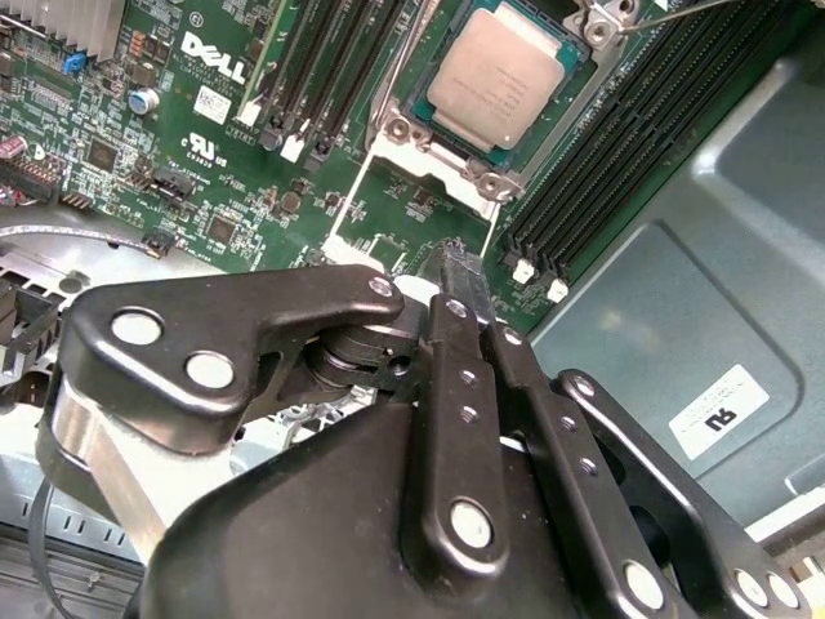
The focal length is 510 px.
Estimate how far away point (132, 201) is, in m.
0.237
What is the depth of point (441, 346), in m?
0.103
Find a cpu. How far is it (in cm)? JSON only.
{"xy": [496, 78], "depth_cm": 19.6}
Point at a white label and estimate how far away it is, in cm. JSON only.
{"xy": [719, 410], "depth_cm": 15.6}
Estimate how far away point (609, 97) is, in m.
0.207
